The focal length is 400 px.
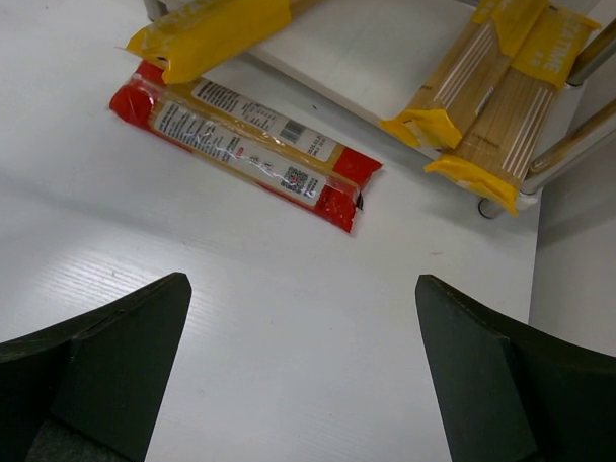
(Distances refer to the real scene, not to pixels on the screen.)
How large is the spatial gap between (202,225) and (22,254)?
171 millimetres

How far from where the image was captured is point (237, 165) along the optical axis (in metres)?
0.417

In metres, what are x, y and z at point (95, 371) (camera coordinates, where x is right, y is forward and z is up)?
(-0.048, 0.089, -0.031)

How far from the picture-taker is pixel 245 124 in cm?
42.2

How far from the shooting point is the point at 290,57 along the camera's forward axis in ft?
1.333

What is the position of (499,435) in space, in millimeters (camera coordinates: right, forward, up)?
(40, 81, -42)

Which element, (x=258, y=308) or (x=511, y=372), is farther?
(x=258, y=308)

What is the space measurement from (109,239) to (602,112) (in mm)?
438

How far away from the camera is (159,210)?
1.353ft

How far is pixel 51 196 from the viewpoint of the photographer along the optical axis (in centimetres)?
40.6

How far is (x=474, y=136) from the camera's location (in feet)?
1.192

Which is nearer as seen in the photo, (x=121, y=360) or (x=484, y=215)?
(x=121, y=360)

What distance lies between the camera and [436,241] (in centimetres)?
43.3

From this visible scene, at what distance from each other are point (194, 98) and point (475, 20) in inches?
11.71

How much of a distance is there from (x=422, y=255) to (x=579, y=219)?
0.182m

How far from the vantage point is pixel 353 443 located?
36.1cm

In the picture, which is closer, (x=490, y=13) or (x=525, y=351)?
(x=525, y=351)

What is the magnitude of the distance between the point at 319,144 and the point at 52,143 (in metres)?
0.284

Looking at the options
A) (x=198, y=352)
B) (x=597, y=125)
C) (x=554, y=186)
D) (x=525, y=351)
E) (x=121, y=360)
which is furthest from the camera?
(x=554, y=186)

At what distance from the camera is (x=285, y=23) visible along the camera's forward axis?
40.5cm

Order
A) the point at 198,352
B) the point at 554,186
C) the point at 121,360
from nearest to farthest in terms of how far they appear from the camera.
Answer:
the point at 121,360, the point at 198,352, the point at 554,186

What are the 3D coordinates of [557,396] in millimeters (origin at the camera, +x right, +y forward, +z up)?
(39, 61, -26)

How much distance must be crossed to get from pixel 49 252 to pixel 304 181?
25.9 cm
